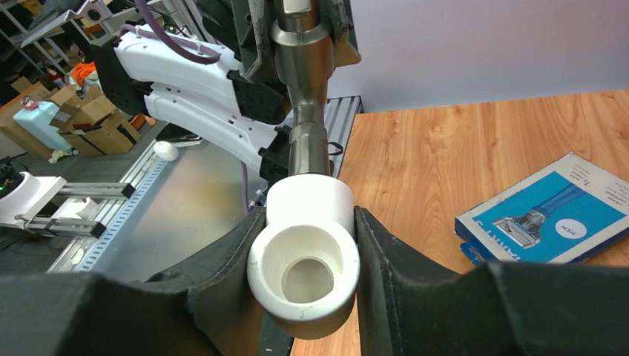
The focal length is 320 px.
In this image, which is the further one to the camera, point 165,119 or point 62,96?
point 62,96

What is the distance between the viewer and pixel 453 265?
0.414 m

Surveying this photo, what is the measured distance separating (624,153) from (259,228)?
0.560 metres

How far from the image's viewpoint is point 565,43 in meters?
0.533

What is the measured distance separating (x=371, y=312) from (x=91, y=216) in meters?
0.844

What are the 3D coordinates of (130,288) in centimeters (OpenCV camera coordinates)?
(-2.5, 1.5, 4.3)

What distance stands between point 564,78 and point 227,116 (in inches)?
23.52

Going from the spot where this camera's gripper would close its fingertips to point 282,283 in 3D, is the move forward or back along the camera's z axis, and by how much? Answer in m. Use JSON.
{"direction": "back", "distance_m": 0.039}

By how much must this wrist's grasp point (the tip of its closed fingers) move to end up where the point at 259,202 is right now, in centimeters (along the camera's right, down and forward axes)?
(-9.2, 3.1, 45.2)

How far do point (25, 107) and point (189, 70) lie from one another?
3348 mm

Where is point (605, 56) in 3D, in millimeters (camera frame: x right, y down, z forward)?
(496, -201, 532)

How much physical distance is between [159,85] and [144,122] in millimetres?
2767

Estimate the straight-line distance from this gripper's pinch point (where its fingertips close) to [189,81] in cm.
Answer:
31.1

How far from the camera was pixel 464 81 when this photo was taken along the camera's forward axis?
0.634 m

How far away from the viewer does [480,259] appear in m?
0.386

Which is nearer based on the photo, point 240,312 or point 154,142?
point 240,312

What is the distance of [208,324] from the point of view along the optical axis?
6.6 cm

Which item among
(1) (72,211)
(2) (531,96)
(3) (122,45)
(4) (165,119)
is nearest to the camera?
(3) (122,45)

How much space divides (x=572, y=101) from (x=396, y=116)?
291 mm

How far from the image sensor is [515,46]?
55.9 centimetres

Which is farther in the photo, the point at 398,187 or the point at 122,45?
the point at 398,187

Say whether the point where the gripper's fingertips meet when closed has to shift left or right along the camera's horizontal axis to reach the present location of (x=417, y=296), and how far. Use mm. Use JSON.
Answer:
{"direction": "right", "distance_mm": 25}

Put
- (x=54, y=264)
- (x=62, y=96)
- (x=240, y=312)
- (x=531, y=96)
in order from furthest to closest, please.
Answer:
(x=62, y=96)
(x=54, y=264)
(x=531, y=96)
(x=240, y=312)

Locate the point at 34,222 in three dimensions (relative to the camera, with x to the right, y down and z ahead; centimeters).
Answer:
(-67.7, 11.4, 77.0)

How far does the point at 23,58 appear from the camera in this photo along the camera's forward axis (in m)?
3.497

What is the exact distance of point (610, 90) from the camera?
0.518 meters

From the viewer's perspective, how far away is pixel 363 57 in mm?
659
